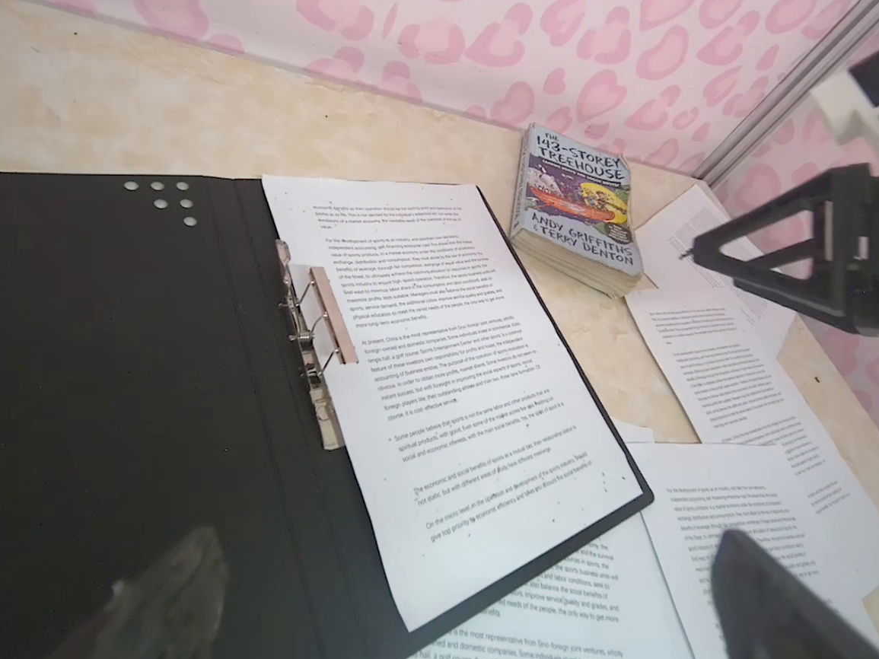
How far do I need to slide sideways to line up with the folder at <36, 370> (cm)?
Left 20.5 cm

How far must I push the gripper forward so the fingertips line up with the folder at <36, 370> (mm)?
144 mm

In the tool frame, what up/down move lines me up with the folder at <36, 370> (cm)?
Down 6.7 cm

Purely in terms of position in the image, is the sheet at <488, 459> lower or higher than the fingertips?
Higher

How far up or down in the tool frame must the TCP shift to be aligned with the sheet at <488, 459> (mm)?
Down 169 mm

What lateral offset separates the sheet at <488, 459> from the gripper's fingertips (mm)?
Right 21 mm

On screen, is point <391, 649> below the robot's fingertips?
Yes

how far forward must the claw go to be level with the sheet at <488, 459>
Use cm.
18.7 cm

